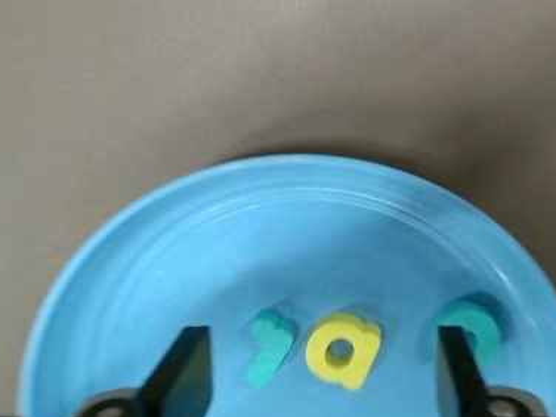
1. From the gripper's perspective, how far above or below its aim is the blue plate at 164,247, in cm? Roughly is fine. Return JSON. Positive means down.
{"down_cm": -2}
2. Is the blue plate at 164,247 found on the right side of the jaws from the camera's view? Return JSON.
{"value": false}
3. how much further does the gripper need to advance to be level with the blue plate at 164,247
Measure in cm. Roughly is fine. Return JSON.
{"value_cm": 4}
